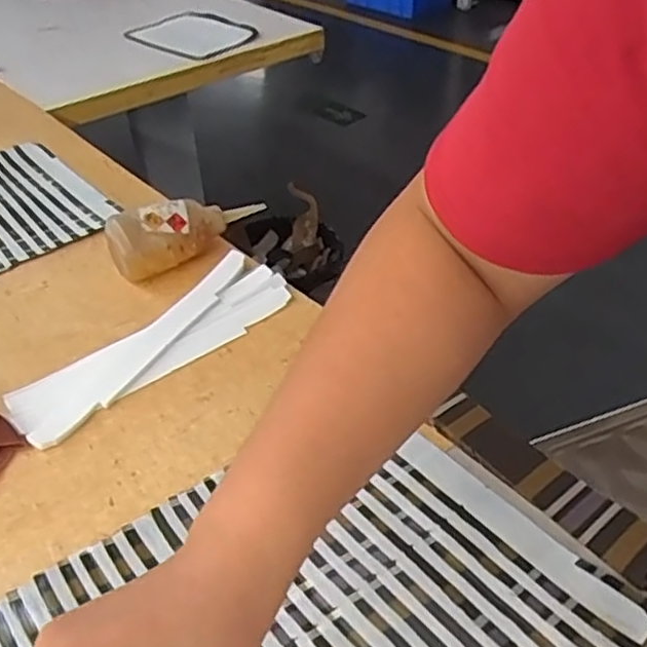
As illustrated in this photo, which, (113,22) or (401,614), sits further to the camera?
(113,22)

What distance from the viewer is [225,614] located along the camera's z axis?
251 mm

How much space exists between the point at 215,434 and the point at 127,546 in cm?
11.1

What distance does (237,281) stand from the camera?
670mm

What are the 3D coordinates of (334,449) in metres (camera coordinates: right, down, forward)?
(0.004, 0.052, 0.297)

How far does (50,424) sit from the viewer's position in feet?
1.788

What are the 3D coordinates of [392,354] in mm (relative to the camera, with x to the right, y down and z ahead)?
(31, 14, 317)

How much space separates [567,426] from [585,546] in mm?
457

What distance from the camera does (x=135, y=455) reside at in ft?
1.746

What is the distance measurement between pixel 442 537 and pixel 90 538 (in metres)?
0.234

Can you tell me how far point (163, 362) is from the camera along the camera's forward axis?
23.44 inches

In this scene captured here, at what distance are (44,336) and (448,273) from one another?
444 mm

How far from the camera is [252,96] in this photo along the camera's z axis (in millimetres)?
2796

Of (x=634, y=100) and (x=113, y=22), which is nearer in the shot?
(x=634, y=100)

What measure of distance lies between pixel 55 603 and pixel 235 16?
3.479ft

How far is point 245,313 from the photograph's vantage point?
2.114ft

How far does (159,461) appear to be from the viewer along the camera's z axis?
527 millimetres

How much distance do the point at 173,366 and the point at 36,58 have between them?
83.5 cm

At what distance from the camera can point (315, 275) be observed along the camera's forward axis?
147.9 cm

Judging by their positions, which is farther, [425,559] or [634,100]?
[425,559]

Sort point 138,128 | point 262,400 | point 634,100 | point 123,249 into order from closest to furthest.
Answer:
point 634,100 → point 262,400 → point 123,249 → point 138,128

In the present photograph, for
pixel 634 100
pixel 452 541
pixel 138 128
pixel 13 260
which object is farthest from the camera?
pixel 138 128

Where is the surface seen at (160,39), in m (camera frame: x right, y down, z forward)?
(-0.284, -0.495, 1.232)
